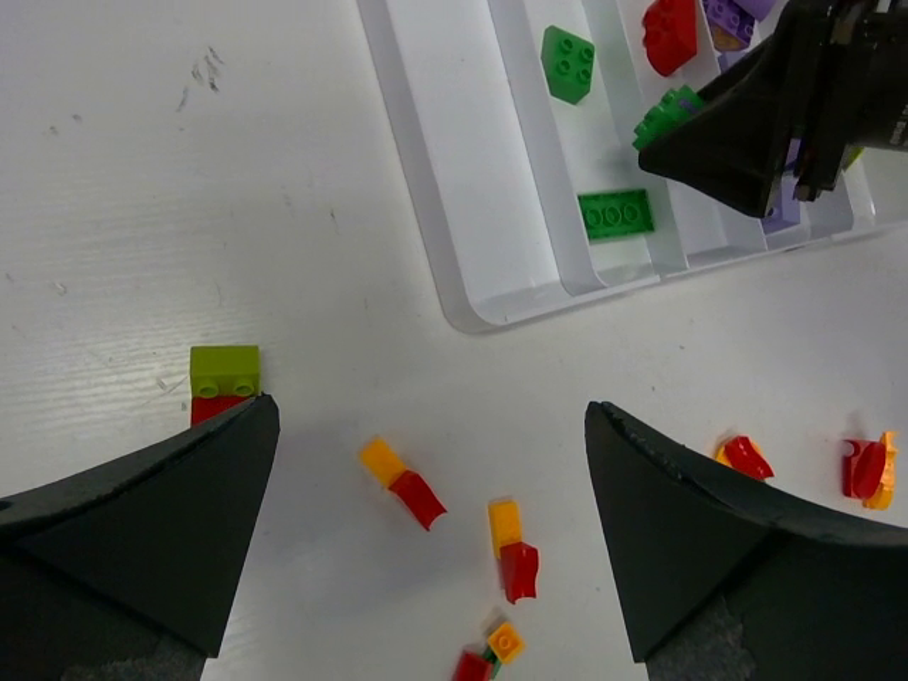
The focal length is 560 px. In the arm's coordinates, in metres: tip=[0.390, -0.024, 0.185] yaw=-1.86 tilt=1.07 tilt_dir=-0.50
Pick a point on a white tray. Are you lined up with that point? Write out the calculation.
White tray: pixel (454, 170)
Where the gripper would land if lowered straight down: (333, 419)
Gap right in the image ≈ 0.069 m
Gap up in the image ≈ 0.158 m
Image right, in the arm's axes = (cos(yaw), sin(yaw)) = (cos(-1.86), sin(-1.86)) = (-0.285, -0.958)
Image up, in the arm's axes = (-sin(yaw), cos(yaw)) = (0.958, -0.285)
Move = gap right × image right + gap up × image up = 0.069 × (-0.285, -0.958) + 0.158 × (0.958, -0.285) = (0.132, -0.111) m
New position = tip + move = (0.390, -0.024) + (0.132, -0.111) = (0.522, -0.135) m
Distance to move = √(0.132² + (-0.111)²) = 0.172 m
Lined up (within 0.02 m)? 0.172 ≥ 0.02, so no
